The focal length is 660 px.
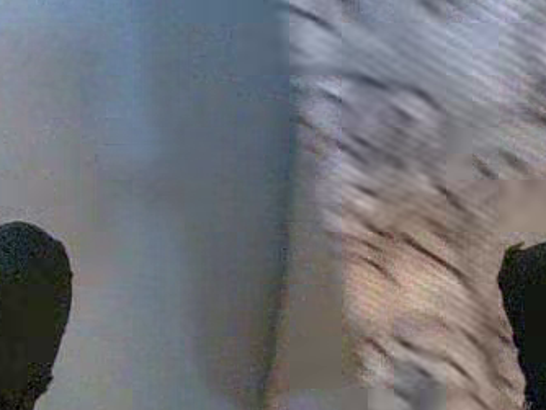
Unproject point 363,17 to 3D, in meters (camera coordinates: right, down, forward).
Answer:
(0.016, -0.034, 0.120)

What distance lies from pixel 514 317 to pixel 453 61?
44 millimetres

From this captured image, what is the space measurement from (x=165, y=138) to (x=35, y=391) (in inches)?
9.86

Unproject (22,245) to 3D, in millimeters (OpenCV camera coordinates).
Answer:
(-35, 6, 90)

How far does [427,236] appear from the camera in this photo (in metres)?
0.138

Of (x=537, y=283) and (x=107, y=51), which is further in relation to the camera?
(x=107, y=51)

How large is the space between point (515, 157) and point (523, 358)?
3.7 centimetres

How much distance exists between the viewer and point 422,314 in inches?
5.71

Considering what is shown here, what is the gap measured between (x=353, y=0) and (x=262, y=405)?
1.719 ft

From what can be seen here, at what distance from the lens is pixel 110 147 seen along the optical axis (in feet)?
1.060

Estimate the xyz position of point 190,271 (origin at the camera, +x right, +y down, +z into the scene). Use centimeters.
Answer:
(-5.2, 4.2, 41.6)

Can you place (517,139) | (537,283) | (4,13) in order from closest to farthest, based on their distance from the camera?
(537,283), (517,139), (4,13)

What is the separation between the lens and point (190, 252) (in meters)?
0.402

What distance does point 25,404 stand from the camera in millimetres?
81

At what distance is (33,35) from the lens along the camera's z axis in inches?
10.55

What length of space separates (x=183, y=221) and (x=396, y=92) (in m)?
0.267

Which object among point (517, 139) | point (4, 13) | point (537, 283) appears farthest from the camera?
point (4, 13)

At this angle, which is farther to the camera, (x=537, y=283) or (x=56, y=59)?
(x=56, y=59)

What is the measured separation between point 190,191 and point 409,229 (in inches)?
9.31

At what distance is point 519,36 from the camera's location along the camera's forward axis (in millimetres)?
109

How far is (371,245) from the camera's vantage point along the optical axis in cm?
14.2

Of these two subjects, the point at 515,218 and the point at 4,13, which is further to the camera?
the point at 4,13

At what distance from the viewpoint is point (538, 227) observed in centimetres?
12.8
